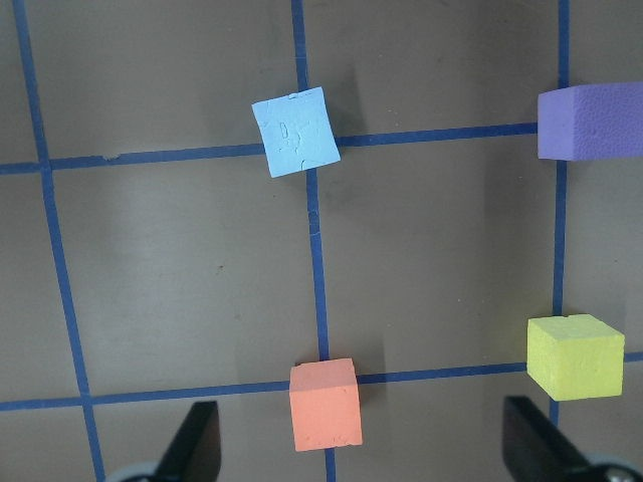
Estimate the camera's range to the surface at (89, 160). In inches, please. 17.0
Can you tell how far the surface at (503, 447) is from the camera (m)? 0.146
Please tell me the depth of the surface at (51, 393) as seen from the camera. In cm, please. 47.5
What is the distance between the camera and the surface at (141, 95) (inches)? 16.6
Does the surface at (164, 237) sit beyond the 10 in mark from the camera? yes
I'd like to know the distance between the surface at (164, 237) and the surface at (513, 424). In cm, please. 37.9
